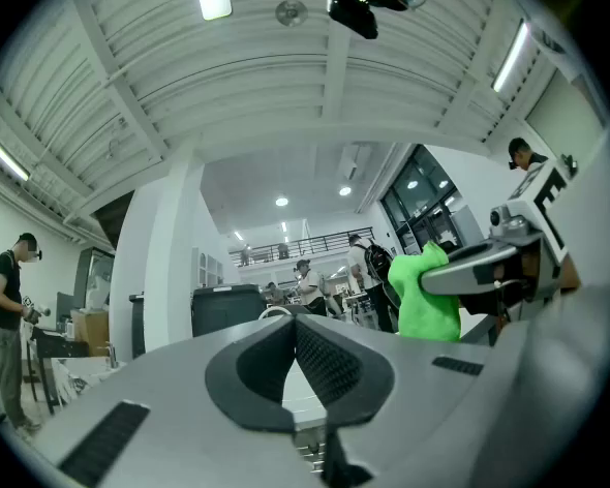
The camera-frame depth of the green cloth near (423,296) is 15.0 cm.
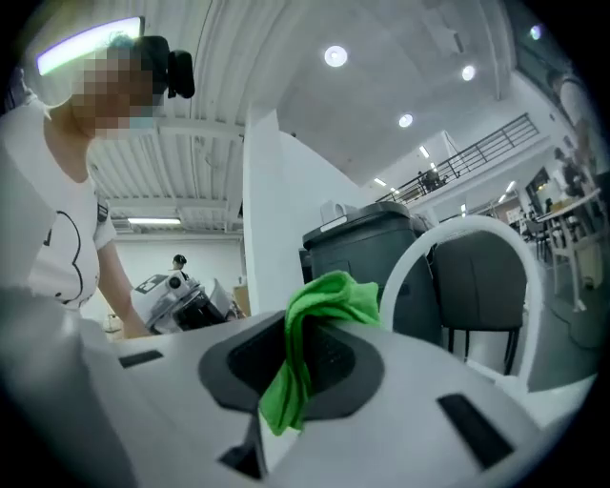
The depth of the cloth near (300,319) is 9.2 cm.
